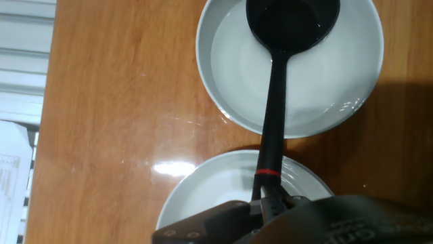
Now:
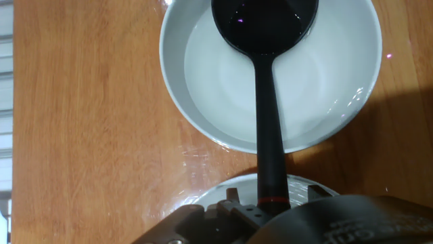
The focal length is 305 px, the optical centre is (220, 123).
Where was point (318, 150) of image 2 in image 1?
[309, 140]
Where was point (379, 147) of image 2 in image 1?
[360, 148]
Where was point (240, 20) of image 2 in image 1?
[268, 16]
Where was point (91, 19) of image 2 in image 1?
out of view
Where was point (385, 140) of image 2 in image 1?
[366, 143]
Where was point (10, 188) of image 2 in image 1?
[38, 123]
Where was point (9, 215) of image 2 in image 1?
[35, 145]
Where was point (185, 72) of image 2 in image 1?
[212, 52]
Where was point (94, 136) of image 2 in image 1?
[120, 91]
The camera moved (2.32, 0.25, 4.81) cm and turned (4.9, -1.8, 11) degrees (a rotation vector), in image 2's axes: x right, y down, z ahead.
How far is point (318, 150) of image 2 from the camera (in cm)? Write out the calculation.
Same point in image 1: (309, 140)
Lens distortion: small
Corrected for the turn = (309, 140) rotated by (-4.9, 1.8, -11) degrees = (324, 148)
Parallax in x = 324 − 318 = 6 px, too small to triangulate
Depth by eye ≈ 31.3 cm
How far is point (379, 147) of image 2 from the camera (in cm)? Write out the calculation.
Same point in image 1: (360, 148)
Lens distortion: small
Corrected for the turn = (360, 148) rotated by (-4.9, 1.8, -11) degrees = (378, 146)
Parallax in x = 378 − 379 = -1 px, too small to triangulate
Depth by eye ≈ 30.9 cm
